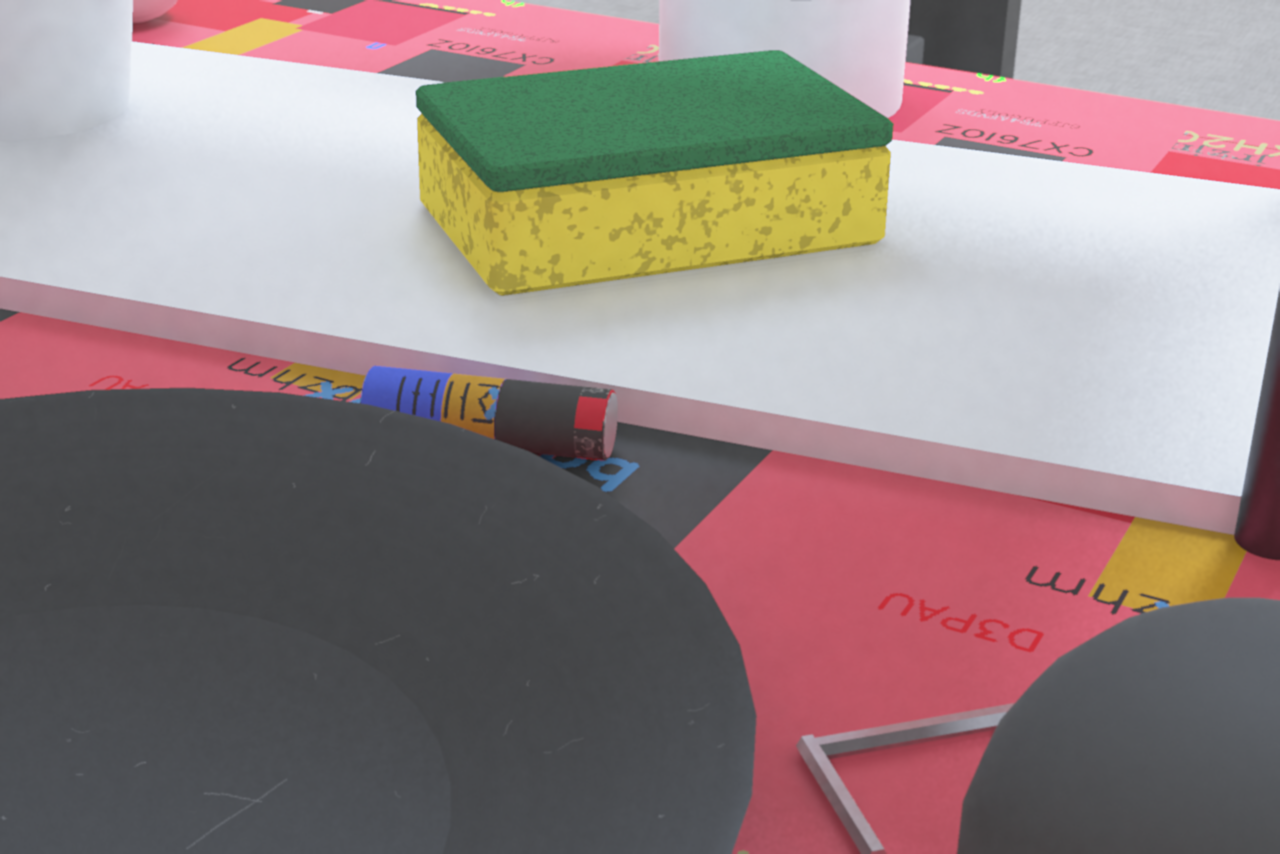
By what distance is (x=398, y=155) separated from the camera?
0.52 m

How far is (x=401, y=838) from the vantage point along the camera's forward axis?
10.64 inches

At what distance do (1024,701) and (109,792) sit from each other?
137mm

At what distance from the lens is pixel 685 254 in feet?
1.45

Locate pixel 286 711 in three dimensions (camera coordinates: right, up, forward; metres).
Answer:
(-0.055, -0.044, 0.297)

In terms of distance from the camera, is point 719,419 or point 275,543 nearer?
point 275,543

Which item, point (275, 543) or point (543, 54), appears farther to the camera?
point (543, 54)

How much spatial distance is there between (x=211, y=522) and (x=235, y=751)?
59 mm

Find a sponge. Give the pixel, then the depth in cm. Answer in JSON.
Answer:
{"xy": [649, 168], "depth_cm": 42.9}

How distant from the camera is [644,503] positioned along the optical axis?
1.196ft

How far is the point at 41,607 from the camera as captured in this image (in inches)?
12.66

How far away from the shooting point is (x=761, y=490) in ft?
1.21

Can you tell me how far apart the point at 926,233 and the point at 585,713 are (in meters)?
0.22

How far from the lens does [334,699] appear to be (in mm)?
300

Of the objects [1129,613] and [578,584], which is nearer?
[578,584]

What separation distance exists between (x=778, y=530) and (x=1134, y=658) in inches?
5.91

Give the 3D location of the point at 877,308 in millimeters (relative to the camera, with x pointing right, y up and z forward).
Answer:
(53, 27, 428)

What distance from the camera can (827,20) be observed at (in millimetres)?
546
